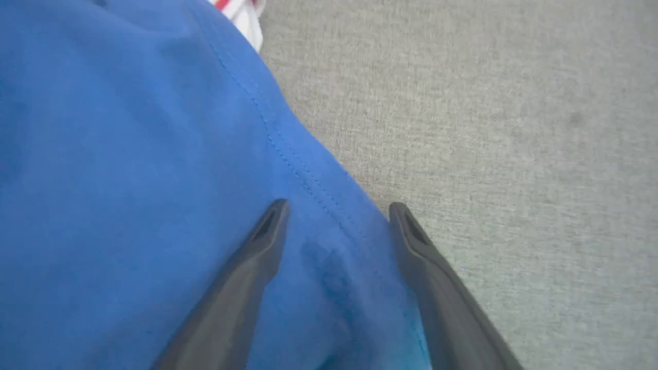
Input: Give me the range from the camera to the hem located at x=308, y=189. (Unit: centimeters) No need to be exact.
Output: 11
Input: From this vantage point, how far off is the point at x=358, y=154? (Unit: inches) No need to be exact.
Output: 4
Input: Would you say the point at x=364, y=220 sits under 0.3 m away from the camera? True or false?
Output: True.
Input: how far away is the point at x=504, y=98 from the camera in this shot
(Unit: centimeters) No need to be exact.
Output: 12
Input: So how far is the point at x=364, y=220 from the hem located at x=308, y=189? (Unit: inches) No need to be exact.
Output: 1
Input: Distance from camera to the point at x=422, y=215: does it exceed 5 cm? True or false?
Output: True.
